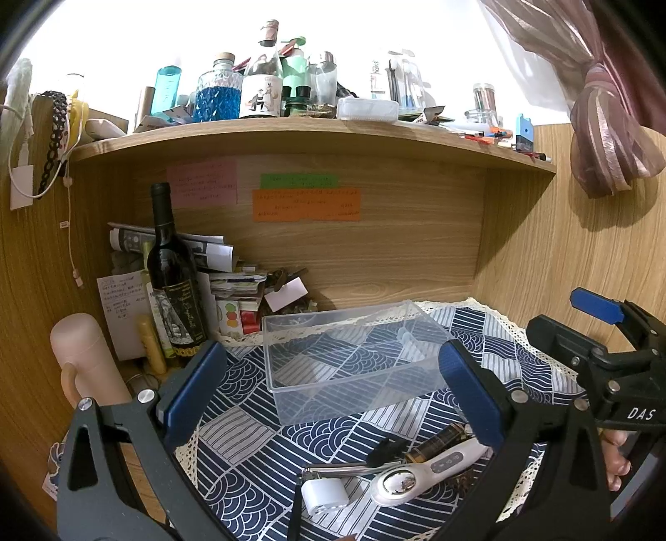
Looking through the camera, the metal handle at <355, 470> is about 0.199m away.
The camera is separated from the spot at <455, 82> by 0.437m.
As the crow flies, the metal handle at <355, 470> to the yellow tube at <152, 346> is 0.332m.
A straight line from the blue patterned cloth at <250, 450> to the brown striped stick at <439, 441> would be 0.213m long.
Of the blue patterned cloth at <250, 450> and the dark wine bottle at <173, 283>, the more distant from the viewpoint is the dark wine bottle.
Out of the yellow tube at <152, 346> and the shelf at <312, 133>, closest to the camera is the shelf.
